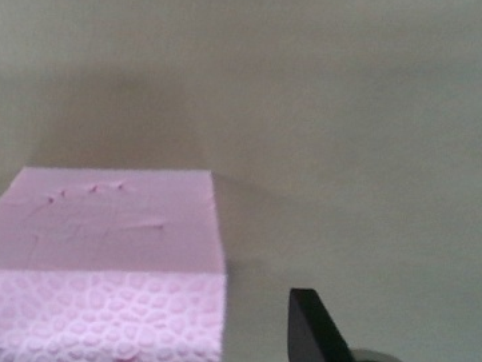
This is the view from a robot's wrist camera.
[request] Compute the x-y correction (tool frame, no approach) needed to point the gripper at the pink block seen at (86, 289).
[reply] 0.3 inches left, 1.3 inches up
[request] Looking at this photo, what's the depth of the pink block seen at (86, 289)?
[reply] 4.2 inches
